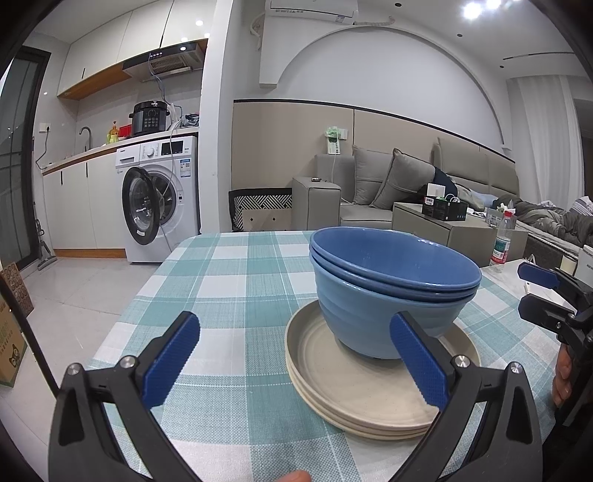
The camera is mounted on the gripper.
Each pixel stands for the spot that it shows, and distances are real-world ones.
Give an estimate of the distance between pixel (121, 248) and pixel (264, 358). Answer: My estimate is 1.82m.
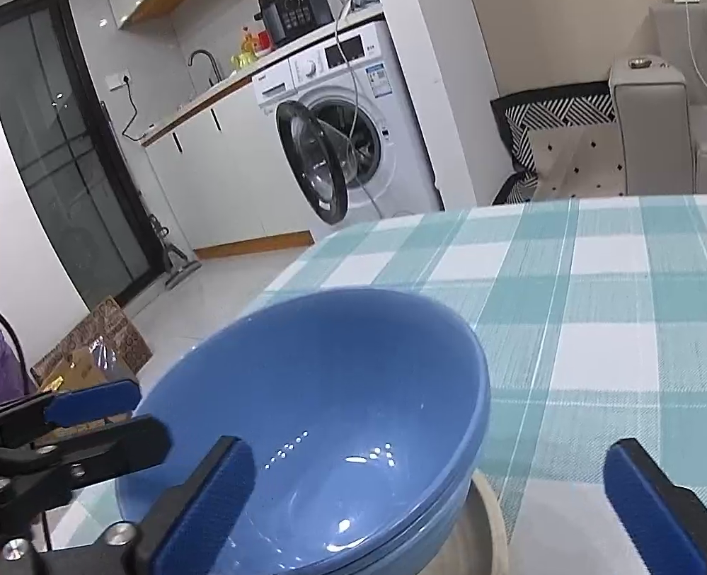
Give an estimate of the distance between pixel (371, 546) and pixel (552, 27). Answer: My estimate is 1.83m.
